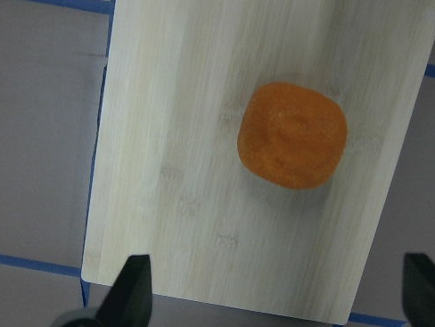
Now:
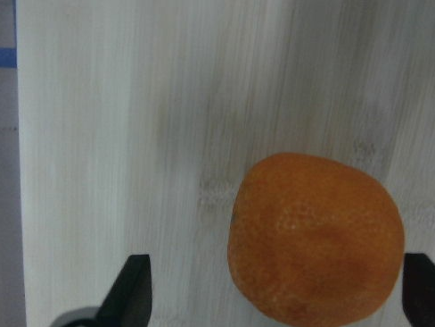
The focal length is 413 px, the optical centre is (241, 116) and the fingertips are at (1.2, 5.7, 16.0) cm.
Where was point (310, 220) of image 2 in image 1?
[290, 111]
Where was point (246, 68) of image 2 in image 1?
[259, 28]
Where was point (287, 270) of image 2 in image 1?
[274, 137]
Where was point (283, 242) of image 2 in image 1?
[272, 121]
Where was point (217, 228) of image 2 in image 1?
[230, 137]
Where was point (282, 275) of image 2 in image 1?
[270, 141]
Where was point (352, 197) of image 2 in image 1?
[317, 102]
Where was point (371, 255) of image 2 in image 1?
[324, 134]
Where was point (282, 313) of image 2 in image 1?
[269, 168]
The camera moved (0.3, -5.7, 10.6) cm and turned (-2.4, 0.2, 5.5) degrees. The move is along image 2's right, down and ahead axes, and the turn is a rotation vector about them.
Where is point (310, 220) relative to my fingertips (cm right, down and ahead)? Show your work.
Match in image 1: (290, 111)
Lens distortion: small
Corrected for the turn = (290, 111) rotated by (2.4, -0.2, -5.5) degrees = (287, 89)
Parallax in y = 89 - 220 = -131 px
Pixels from centre = 89 - 116 = -27 px
Depth = (focal length × move down - pixels from centre × move ahead) / parallax = (413 × (-5.7) - (-27) × 10.6) / (-131) = (-2354.1 - (-286.2)) / (-131) = -2067.9 / (-131) = 15.8 cm
Right of the camera = (x - centre x) × depth / focal length = (310 - 241) × 15.8 / 413 = 2.6 cm
Down from the camera = (y - centre y) × depth / focal length = (220 - 116) × 15.8 / 413 = 4.0 cm
Offset = (right, down, depth) - fingertips = (2.6, 4.0, 15.8) - (1.2, 5.7, 16.0) = (1.4, -1.7, -0.2) cm
Between the fingers? maybe
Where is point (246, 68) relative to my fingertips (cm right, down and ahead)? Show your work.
Match in image 1: (259, 28)
Lens distortion: small
Corrected for the turn = (259, 28) rotated by (2.4, -0.2, -5.5) degrees = (248, 9)
Parallax in y = 9 - 68 = -59 px
Pixels from centre = 9 - 116 = -107 px
Depth = (focal length × move down - pixels from centre × move ahead) / parallax = (413 × (-5.7) - (-107) × 10.6) / (-59) = (-2354.1 - (-1134.2)) / (-59) = -1219.9 / (-59) = 20.7 cm
Right of the camera = (x - centre x) × depth / focal length = (246 - 241) × 20.7 / 413 = 0.3 cm
Down from the camera = (y - centre y) × depth / focal length = (68 - 116) × 20.7 / 413 = -2.4 cm
Offset = (right, down, depth) - fingertips = (0.3, -2.4, 20.7) - (1.2, 5.7, 16.0) = (-0.9, -8.1, 4.7) cm
Between the fingers? no
